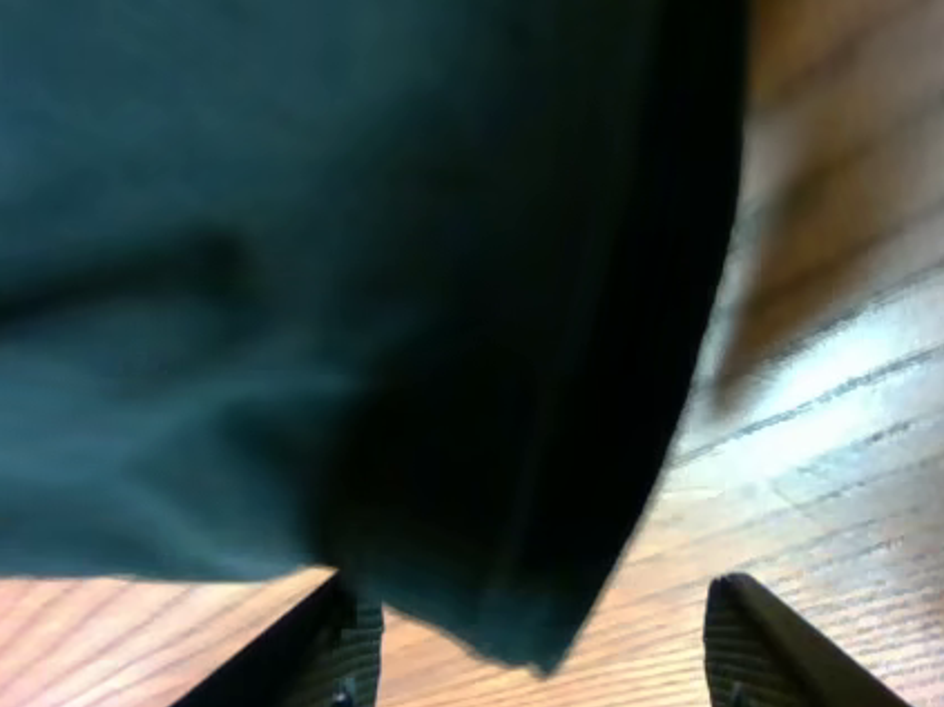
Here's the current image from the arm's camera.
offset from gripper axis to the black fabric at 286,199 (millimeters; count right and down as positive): (-32, -50)
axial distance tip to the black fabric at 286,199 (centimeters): 2
